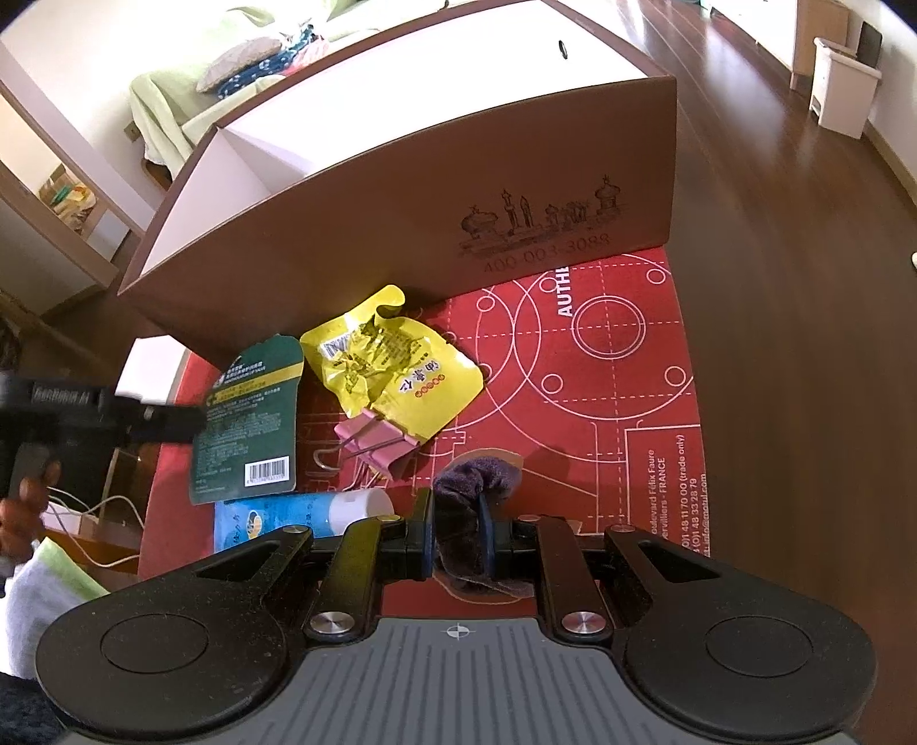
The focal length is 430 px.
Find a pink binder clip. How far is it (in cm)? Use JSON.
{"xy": [371, 438], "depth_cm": 21.8}
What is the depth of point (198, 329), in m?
0.25
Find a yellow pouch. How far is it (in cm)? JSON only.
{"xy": [380, 360], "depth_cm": 24.0}
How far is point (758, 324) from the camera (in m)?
0.85
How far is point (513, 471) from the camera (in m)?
0.14
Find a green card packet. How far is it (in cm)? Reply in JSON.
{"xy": [246, 446], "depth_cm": 23.0}
